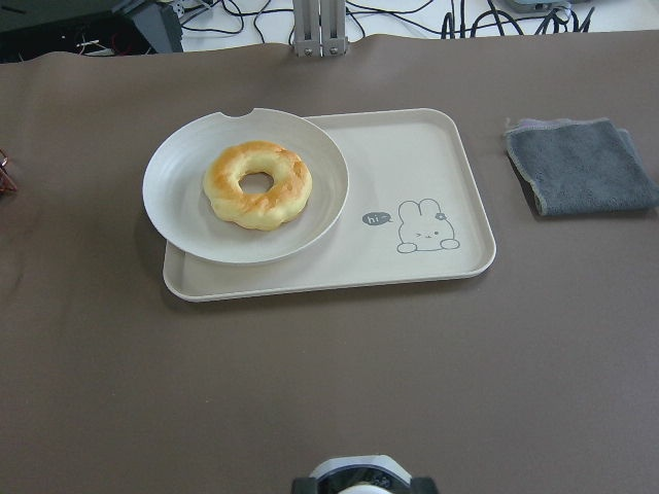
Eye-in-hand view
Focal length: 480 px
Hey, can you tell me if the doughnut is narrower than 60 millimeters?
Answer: No.
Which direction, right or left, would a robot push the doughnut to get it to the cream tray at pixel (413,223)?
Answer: Right.
